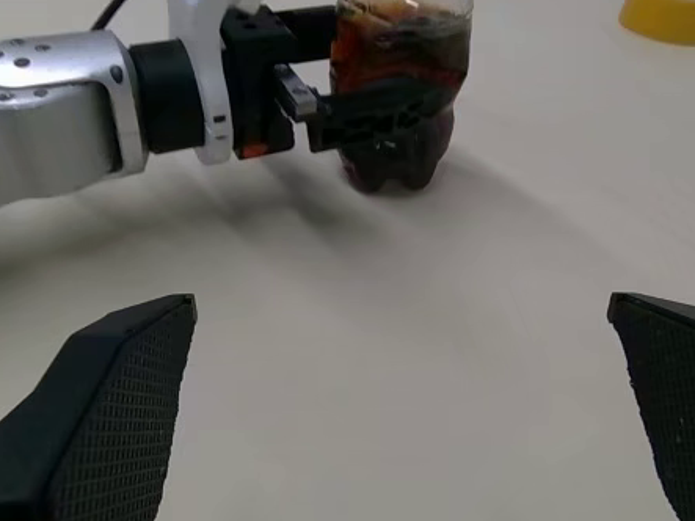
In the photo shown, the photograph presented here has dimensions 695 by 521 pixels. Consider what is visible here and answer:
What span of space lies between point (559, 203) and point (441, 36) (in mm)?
134

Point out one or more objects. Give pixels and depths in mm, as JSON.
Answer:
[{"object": "bottle", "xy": [399, 52], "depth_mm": 288}]

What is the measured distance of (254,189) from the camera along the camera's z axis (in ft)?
1.156

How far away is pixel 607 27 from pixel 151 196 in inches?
20.45

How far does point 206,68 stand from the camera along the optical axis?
260 millimetres

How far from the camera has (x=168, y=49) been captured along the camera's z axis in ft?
0.867

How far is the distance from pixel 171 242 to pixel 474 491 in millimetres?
185

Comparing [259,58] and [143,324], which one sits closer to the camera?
[143,324]

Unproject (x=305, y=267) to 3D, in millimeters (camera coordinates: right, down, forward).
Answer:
(-21, 4, 308)

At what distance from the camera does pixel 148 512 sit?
0.081 meters

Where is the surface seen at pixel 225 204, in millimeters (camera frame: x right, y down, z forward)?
(-67, -30, 339)

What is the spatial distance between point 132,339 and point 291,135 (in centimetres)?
23.4

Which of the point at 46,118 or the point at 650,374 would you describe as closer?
the point at 650,374

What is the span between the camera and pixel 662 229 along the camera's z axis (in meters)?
0.359

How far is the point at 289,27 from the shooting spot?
287mm

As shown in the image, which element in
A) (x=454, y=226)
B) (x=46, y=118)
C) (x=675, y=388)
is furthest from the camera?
(x=454, y=226)

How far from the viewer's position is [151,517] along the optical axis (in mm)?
82

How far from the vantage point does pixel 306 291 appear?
295mm
